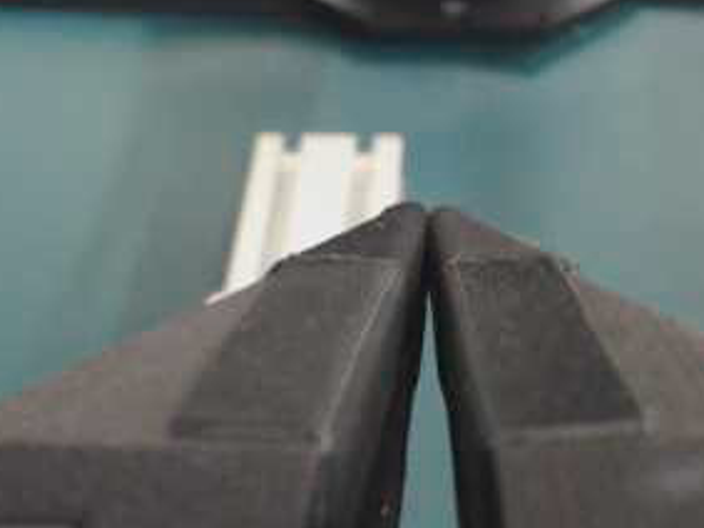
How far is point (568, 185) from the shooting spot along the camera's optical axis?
71.4 centimetres

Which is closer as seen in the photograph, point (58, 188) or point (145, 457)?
point (145, 457)

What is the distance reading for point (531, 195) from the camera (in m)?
0.709

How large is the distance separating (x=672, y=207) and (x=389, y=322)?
0.581 meters

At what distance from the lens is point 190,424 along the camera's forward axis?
0.335ft

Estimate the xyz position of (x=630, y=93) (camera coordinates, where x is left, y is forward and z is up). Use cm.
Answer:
(-13.9, 78.1, 8.5)

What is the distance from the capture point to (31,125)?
30.37 inches

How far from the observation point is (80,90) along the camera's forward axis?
796 mm

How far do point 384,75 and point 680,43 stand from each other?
0.525 ft

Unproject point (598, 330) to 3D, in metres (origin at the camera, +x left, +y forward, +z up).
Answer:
(-0.018, 0.117, -0.005)

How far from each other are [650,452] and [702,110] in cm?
69.7

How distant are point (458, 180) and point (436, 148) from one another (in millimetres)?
30

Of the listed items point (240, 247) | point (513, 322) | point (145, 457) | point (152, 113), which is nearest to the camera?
point (145, 457)

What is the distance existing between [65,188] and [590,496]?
0.650 metres

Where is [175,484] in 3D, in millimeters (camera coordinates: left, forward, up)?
(10, 94, -13)

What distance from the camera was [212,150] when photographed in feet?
2.450

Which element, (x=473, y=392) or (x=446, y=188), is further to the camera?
(x=446, y=188)

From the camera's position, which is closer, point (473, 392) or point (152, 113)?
point (473, 392)

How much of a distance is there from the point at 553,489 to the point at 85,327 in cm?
56.0

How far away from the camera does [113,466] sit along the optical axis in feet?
0.315

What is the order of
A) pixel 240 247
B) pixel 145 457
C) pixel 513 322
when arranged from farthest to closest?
pixel 240 247
pixel 513 322
pixel 145 457

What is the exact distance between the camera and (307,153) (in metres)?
0.719

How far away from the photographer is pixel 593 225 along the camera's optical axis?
68.9 centimetres
